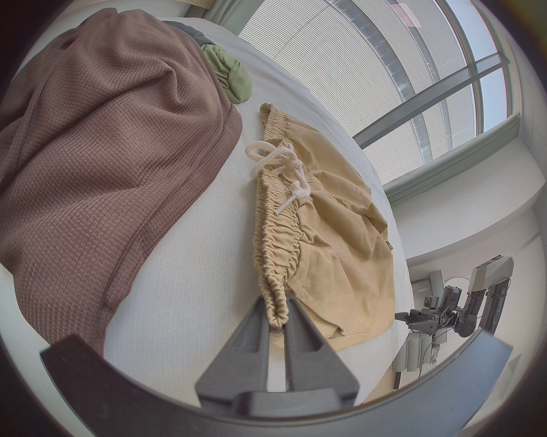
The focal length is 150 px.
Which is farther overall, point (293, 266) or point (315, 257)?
point (315, 257)

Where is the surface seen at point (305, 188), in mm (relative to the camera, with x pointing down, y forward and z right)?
(-29, 135, 30)

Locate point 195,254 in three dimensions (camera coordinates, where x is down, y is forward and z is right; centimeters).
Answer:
(2.4, 9.3, -5.4)

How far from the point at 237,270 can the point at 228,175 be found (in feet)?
0.290

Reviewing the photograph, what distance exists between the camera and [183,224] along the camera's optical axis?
0.096 metres

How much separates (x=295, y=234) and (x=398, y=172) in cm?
200.8

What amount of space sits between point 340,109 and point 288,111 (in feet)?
3.742

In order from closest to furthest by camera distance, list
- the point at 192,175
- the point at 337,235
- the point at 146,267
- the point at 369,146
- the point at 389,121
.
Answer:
the point at 146,267 → the point at 192,175 → the point at 337,235 → the point at 389,121 → the point at 369,146

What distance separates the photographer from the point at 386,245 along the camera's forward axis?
28.0cm

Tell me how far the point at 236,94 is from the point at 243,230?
21.3 centimetres

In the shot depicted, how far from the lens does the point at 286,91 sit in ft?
1.200

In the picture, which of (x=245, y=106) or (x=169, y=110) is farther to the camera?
(x=245, y=106)

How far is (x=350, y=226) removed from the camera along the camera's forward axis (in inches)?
8.01

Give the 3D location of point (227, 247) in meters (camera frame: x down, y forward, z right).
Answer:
(0.022, 0.110, -0.035)

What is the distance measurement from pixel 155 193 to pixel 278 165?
104 millimetres

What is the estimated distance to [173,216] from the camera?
3.35 inches

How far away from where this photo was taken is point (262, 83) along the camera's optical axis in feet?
0.940

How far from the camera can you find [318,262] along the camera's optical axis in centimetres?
11.0

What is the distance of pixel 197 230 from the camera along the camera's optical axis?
0.100m

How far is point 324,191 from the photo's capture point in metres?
0.187

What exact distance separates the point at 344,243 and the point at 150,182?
0.767ft

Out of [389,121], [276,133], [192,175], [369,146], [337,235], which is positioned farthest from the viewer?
[369,146]

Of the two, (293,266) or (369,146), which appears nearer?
(293,266)
